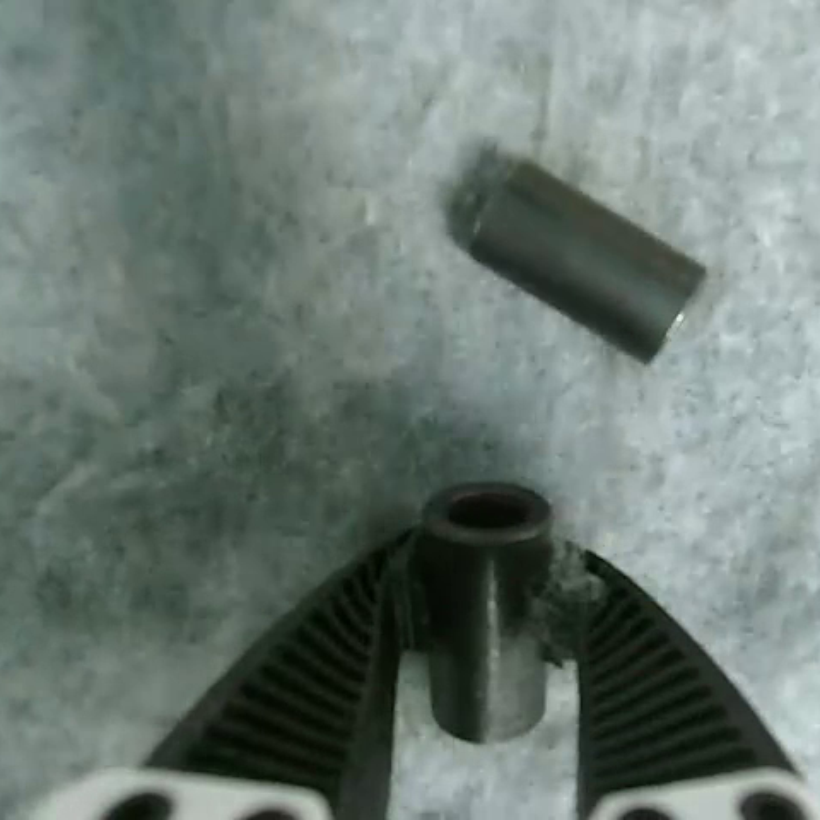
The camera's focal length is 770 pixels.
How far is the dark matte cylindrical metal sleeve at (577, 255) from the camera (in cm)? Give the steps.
Real size ≈ 3.3 cm
Opposite edges: (485, 200), (680, 318)
Size in the image = √((680 - 485)² + (318 - 200)²) = 228 px
Depth = focal length × real size / size in the image = 770 × 3.3 / 228 = 11.1 cm
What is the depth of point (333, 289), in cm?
12.4
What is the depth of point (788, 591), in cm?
12.1
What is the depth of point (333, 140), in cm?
12.6
